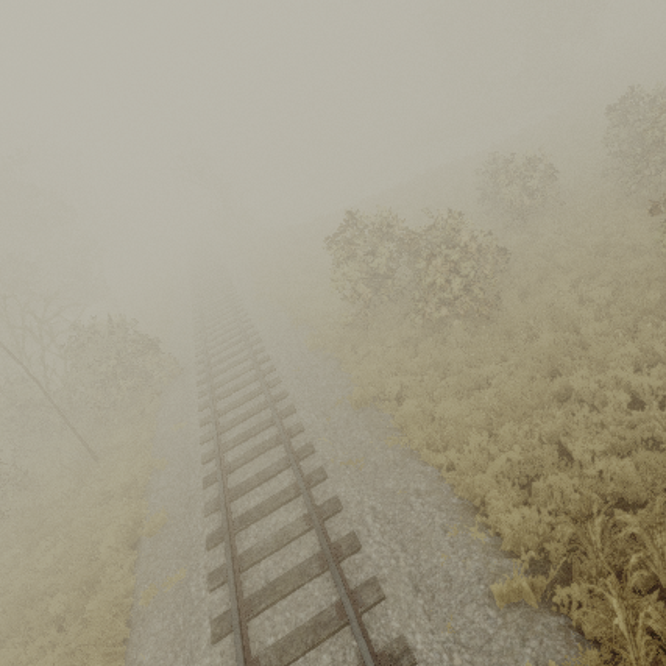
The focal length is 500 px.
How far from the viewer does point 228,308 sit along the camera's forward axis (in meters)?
24.5

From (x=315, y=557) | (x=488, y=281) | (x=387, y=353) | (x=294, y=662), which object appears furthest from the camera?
(x=387, y=353)

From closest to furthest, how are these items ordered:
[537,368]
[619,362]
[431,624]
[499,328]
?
1. [431,624]
2. [619,362]
3. [537,368]
4. [499,328]

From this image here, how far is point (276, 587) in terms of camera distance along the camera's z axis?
759 cm

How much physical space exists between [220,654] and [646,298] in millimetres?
10156

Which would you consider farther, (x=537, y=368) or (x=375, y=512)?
(x=537, y=368)

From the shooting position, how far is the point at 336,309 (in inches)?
734

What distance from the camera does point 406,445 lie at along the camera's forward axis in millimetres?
9721

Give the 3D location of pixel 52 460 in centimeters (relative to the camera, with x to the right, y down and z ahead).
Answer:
(-917, 429, 1758)

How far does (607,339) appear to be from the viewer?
993cm

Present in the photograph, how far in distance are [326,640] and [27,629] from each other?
22.6 feet

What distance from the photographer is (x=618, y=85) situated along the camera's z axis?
3450cm

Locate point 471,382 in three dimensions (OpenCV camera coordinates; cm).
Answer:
(303, 109, 1049)

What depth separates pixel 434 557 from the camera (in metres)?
6.94

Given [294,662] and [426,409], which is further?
[426,409]

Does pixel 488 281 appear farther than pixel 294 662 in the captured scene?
Yes

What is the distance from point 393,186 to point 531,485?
34930mm

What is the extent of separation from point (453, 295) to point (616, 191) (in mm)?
8392

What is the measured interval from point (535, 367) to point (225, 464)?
7286 mm

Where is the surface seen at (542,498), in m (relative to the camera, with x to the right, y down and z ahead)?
(3.23, 2.56, 7.27)

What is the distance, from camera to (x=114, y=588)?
9.87 metres

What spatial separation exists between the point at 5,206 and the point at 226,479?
30.5m
